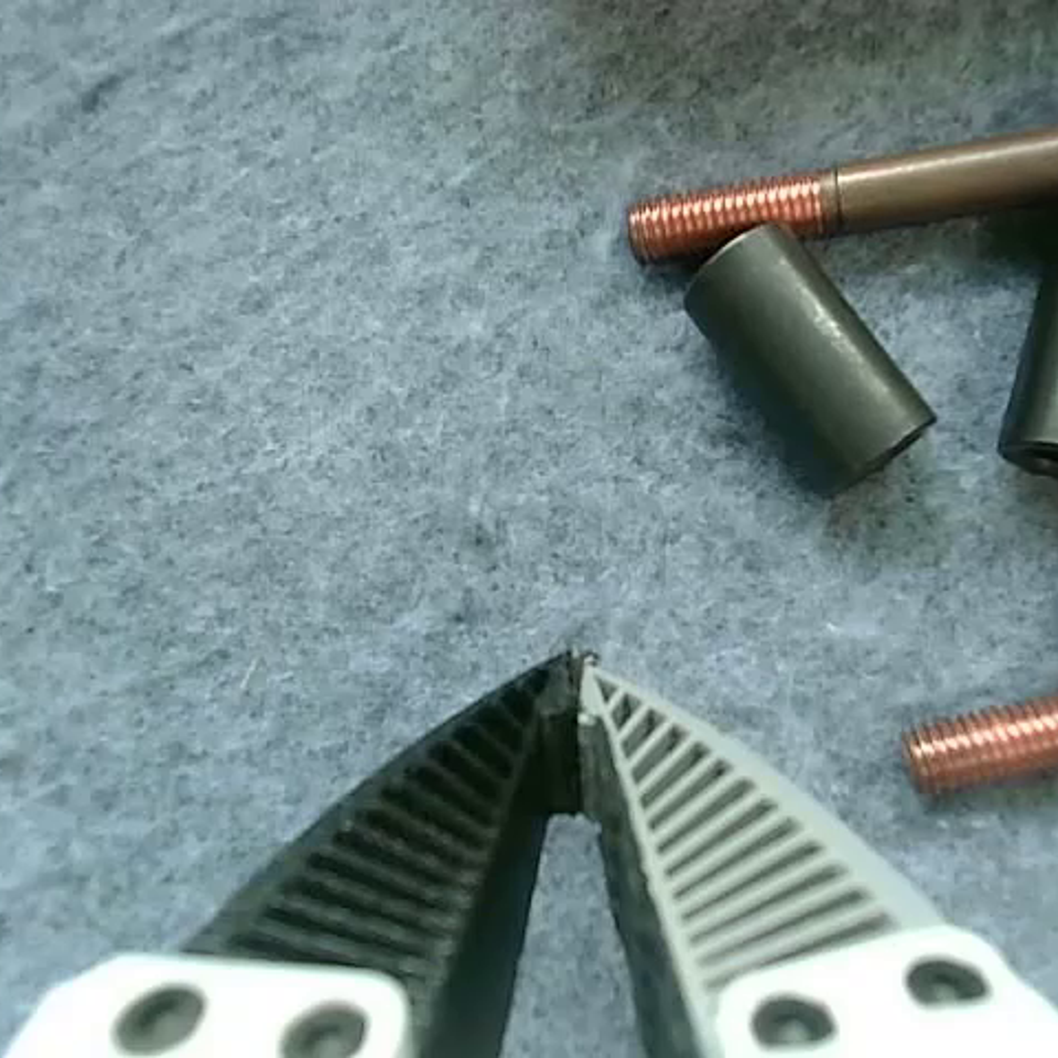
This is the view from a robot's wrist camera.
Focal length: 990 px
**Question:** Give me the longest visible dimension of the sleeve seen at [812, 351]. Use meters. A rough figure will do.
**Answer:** The estimated length of the sleeve seen at [812, 351] is 0.04 meters.

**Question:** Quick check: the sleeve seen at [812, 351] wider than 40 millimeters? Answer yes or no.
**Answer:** no

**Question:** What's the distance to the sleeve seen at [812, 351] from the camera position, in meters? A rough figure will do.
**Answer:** The sleeve seen at [812, 351] appears at a camera distance of 0.13 meters.

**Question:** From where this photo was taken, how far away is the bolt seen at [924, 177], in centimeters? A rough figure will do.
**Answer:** In camera coordinates, the bolt seen at [924, 177] has a depth of 13 centimeters.

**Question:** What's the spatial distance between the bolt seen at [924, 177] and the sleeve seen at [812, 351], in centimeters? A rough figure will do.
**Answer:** Measured in 3D, the distance from the bolt seen at [924, 177] to the sleeve seen at [812, 351] is 3 centimeters.

